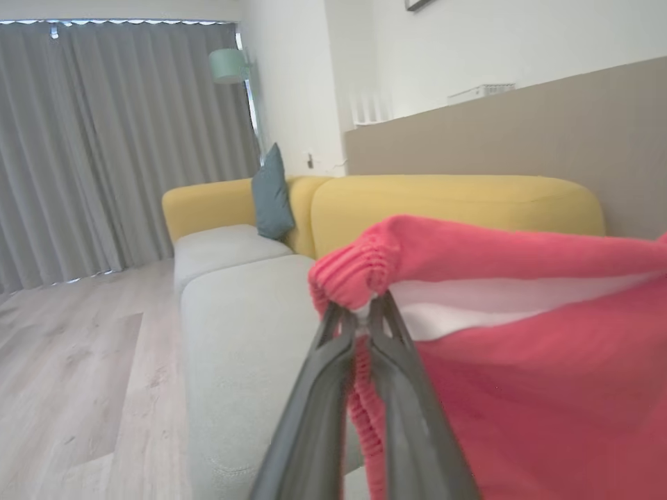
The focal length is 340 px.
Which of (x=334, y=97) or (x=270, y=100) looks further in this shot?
(x=270, y=100)

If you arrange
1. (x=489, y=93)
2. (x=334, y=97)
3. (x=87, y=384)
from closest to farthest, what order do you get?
(x=489, y=93), (x=87, y=384), (x=334, y=97)

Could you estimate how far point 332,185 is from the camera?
1473mm

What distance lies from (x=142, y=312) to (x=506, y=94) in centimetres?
223.1

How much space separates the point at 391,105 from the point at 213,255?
122.1 centimetres

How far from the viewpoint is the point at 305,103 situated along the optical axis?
2.223 m

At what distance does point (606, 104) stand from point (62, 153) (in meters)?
3.700

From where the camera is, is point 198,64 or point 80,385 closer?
point 80,385

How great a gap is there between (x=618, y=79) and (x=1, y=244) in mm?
4072

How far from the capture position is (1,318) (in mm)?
2379

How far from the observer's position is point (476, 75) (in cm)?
128.7

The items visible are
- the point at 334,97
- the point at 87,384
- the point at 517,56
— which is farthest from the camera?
the point at 334,97

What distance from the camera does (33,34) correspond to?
2.782 m

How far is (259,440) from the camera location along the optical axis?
0.541 metres

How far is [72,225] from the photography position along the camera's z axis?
3088 mm

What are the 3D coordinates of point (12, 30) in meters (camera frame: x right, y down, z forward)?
(-2.499, -1.718, 2.723)

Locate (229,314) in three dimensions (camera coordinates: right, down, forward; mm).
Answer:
(-299, 190, 1002)

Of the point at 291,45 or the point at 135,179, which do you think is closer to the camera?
the point at 291,45

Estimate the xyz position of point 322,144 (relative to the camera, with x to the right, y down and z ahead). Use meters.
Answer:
(-0.065, -0.643, 2.105)

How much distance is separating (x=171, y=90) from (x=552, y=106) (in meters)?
3.370

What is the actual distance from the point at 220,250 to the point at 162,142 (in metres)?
2.032

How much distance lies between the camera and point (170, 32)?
10.427 ft

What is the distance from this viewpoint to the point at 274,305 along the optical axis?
1.002m
